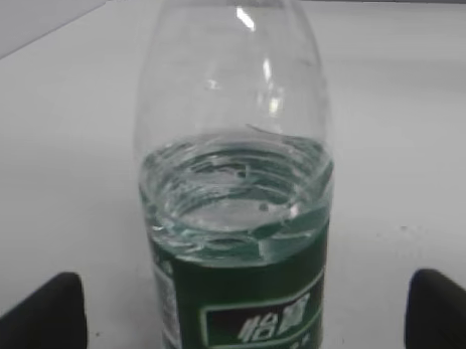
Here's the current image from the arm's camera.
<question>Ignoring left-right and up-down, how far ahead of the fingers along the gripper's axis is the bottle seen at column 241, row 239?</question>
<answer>12mm</answer>
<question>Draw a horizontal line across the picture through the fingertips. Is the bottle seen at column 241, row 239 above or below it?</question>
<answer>Above</answer>
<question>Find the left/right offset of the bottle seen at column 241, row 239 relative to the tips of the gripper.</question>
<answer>Left: 1mm</answer>
